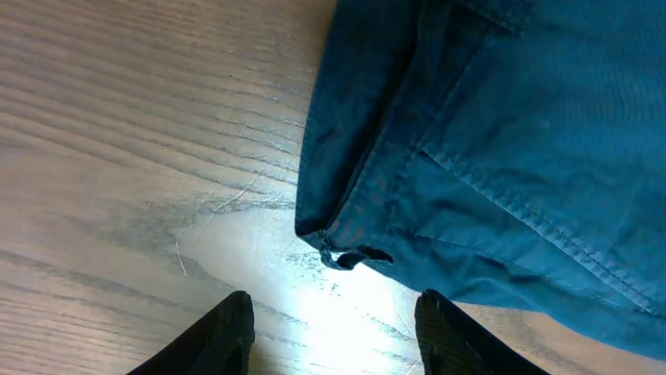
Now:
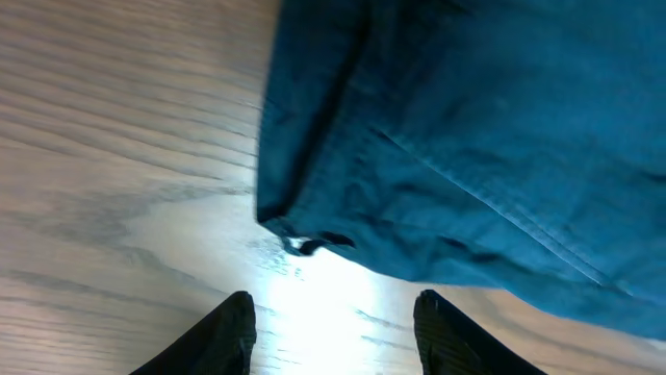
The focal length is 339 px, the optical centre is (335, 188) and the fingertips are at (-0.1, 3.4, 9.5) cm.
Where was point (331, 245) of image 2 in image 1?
[370, 261]
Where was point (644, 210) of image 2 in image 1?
out of view
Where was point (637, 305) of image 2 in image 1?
out of view
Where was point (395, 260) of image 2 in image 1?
[433, 278]
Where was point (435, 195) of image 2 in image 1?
[474, 213]
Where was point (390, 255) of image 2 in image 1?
[427, 272]
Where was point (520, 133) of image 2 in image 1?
[563, 153]
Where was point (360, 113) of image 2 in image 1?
[402, 131]
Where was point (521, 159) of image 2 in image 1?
[564, 180]
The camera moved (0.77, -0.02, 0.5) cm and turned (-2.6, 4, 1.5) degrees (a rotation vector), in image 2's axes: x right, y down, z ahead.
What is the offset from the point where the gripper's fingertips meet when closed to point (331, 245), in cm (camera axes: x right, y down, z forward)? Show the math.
Same point in image 1: (370, 261)
Lens distortion: small
With the camera's turn undone = (370, 261) rotated by (2.6, -4, -1.5) degrees = (348, 244)
Parallax in x = 348 − 331 = 17 px
Pixels from centre = 348 − 335 = 13 px
Depth = (focal length × move right − pixels from centre × move ahead) ÷ parallax = (339 × 0.77 − 13 × 0.5) ÷ 17 = (261.03 − 6.5) ÷ 17 = 254.53 ÷ 17 = 15.0 cm
Right of the camera = (x − centre x) × depth ÷ focal length = (331 − 335) × 15.0 ÷ 339 = -0.2 cm
Down from the camera = (y − centre y) × depth ÷ focal length = (245 − 188) × 15.0 ÷ 339 = 2.5 cm
From the fingertips = (right, down, depth) − fingertips = (-0.2, 2.5, 15.0) − (-0.1, 3.4, 9.5) = (-0.1, -0.9, 5.5) cm
If I closed now, would that point be between the fingertips? no
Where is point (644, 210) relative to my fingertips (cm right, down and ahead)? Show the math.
Same point in image 1: out of view, so can't triangulate
Depth by eye ≈ 17.3 cm
Right of the camera ≈ 16.0 cm
Down from the camera ≈ 1.2 cm
From the fingertips = (right, down, depth) − fingertips = (16.0, 1.2, 17.3) − (-0.1, 3.4, 9.5) = (16.1, -2.2, 7.8) cm
If I closed now, would that point be between the fingertips? no
